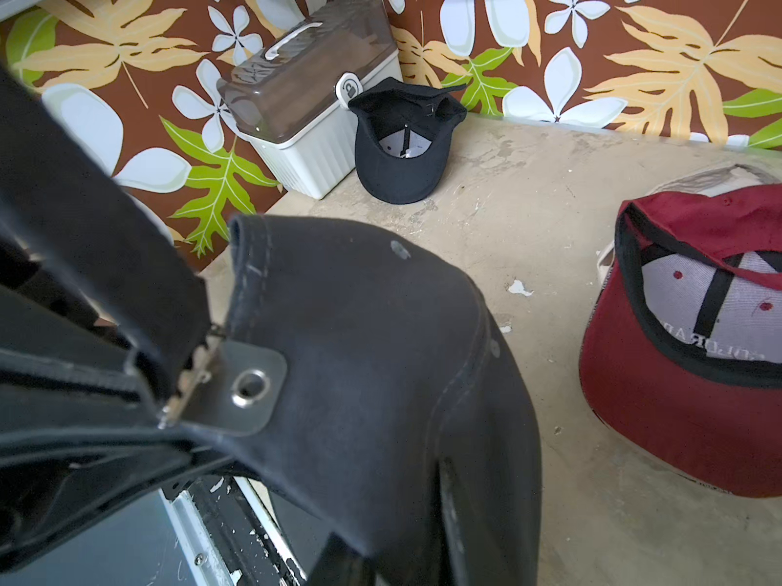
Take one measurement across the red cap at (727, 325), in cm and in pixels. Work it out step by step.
Real span ≈ 22.8 cm
Edge pixels: (727, 191), (727, 491)
Span in the image = 491 − 191 = 300 px
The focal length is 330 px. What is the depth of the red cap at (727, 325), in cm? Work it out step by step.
Distance = focal length × real span / span in the image = 330 × 22.8 / 300 = 25.1 cm
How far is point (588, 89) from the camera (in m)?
0.562
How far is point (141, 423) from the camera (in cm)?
7.1
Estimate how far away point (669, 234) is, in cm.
28.5
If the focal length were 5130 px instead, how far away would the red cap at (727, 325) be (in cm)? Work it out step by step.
Distance = focal length × real span / span in the image = 5130 × 22.8 / 300 = 389.9 cm
